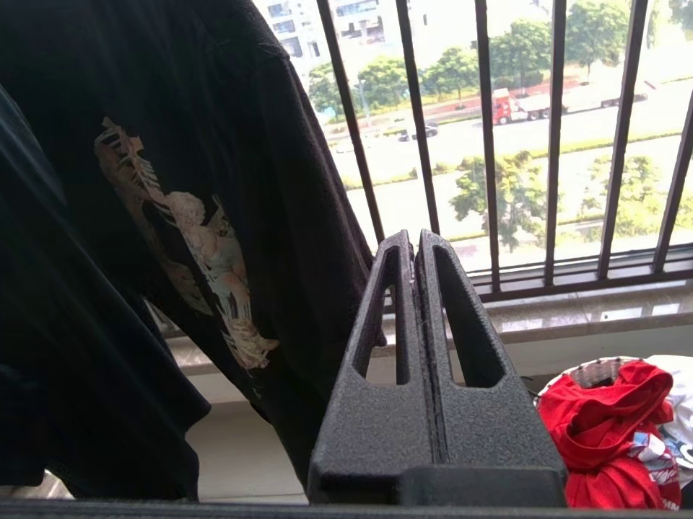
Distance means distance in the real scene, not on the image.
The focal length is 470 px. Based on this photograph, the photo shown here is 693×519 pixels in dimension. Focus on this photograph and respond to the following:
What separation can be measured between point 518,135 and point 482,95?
121mm

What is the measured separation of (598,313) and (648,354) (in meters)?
0.205

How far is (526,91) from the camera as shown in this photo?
33.92 inches

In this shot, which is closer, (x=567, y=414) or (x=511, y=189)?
(x=567, y=414)

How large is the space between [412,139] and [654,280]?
698 millimetres

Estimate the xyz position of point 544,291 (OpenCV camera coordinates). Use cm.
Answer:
(49.3, 7.9, 114.6)

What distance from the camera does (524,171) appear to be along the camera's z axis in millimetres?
978

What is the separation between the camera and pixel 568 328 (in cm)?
110.6

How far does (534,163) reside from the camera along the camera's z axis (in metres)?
0.962

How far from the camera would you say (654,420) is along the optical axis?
0.803 m

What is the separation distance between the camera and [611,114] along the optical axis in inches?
34.64

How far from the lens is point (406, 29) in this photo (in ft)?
2.611

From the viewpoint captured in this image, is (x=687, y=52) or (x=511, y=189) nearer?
(x=687, y=52)

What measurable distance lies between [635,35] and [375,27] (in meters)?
0.445

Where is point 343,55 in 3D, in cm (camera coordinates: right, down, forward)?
(-0.6, -36.5, 83.9)

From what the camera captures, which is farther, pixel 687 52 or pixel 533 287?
pixel 533 287

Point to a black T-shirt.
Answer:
(125, 217)

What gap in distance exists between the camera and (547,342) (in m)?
1.142
